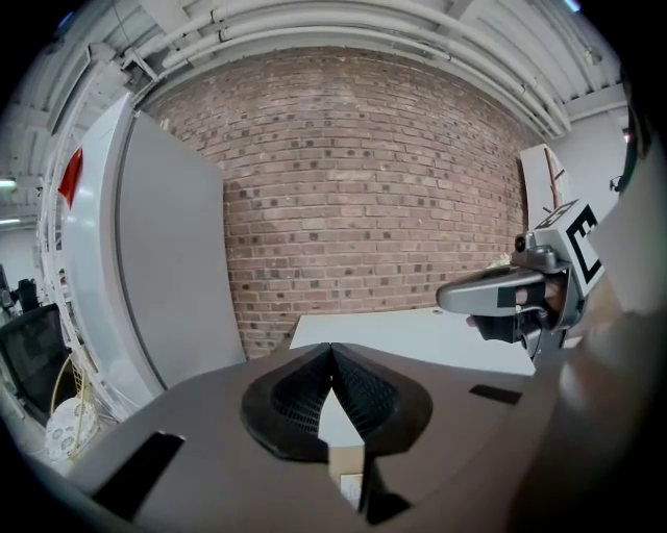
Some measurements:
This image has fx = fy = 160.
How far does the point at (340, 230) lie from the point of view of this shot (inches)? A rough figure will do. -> The estimated depth of the point at (340, 230) from the camera is 30 in.
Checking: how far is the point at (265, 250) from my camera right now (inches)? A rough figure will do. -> From where the picture was taken, the point at (265, 250) is about 30 in away.
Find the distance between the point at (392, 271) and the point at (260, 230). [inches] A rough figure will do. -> The distance from the point at (392, 271) to the point at (260, 230) is 28 in.
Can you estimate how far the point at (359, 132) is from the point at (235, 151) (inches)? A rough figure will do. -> Between the point at (235, 151) and the point at (359, 132), the distance is 27 in.
